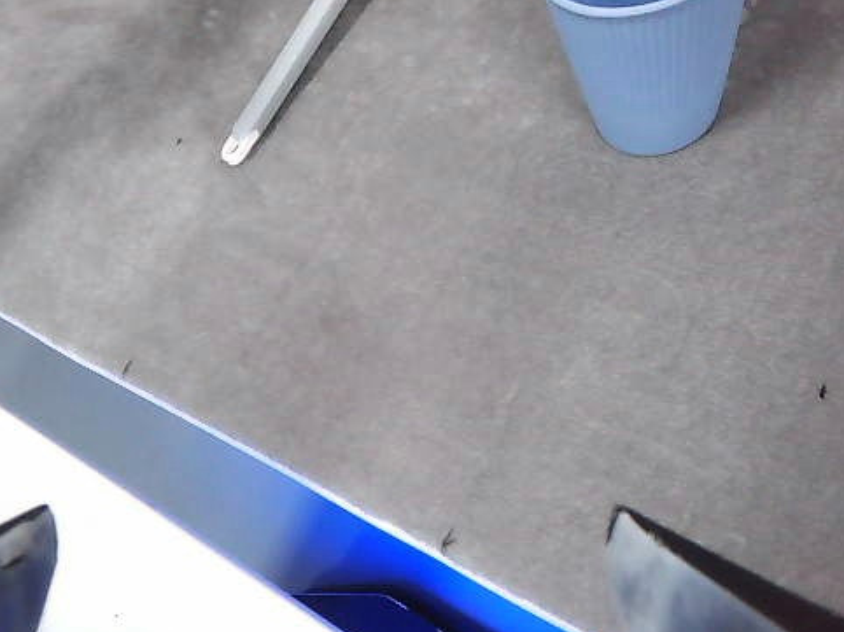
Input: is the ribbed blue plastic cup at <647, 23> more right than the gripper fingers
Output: Yes
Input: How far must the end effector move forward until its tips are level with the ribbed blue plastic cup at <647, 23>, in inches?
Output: 7.8 in
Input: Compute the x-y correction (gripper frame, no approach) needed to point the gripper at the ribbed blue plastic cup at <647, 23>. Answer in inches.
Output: 4.4 in to the right, then 3.4 in up
